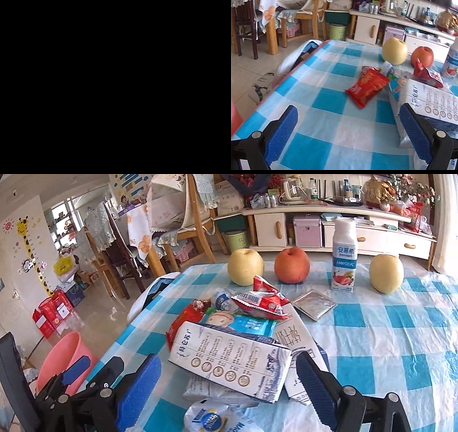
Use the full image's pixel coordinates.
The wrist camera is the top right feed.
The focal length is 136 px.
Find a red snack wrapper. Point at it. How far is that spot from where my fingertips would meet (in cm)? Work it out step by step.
Where the fingertips would meet: at (347, 104), depth: about 13.1 cm
Red snack wrapper: at (367, 88), depth: about 24.9 cm
Forward = object depth - fingertip depth = 24.9 - 13.1 = 11.8 cm
Right of the fingertips: about 3.6 cm
Down from the fingertips: about 0.3 cm
Straight-line distance = sqrt(forward^2 + right^2 + down^2) = sqrt(11.8^2 + 3.6^2 + 0.3^2) = 12.3 cm
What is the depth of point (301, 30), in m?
1.91
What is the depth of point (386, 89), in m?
0.27
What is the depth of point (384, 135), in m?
0.19
